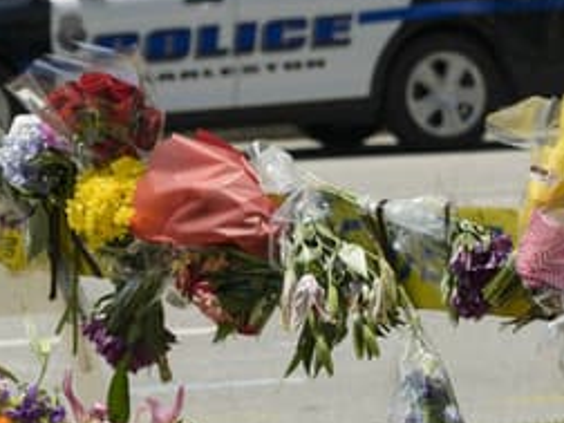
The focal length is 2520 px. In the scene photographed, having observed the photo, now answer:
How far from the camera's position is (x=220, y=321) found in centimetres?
542

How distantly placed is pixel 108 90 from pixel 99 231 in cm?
34

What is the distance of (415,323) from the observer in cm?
522

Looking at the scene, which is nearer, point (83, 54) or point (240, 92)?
point (83, 54)

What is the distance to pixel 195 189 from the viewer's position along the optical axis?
211 inches

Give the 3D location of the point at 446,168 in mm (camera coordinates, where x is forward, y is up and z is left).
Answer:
(15302, 257, -992)

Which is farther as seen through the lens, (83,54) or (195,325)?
(195,325)

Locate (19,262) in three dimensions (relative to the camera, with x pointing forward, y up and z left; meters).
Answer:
(5.72, -0.12, 0.60)

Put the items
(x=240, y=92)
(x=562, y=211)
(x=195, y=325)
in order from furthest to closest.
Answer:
(x=240, y=92), (x=195, y=325), (x=562, y=211)

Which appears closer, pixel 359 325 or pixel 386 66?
pixel 359 325

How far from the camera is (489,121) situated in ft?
17.4

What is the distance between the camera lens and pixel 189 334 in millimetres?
10665

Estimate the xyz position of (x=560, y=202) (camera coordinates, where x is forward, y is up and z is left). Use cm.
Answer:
(502, 2, -55)

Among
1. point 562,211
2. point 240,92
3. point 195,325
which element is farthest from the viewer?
point 240,92

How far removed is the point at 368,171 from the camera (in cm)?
1530

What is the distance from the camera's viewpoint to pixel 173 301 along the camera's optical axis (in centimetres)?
549

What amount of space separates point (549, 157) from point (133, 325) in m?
1.02

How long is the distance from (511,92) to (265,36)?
171cm

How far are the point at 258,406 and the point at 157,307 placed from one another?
12.2ft

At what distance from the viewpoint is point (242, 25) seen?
1577cm

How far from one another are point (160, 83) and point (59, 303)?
33.0 ft

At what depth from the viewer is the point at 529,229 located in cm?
510

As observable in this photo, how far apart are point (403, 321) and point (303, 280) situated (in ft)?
0.83
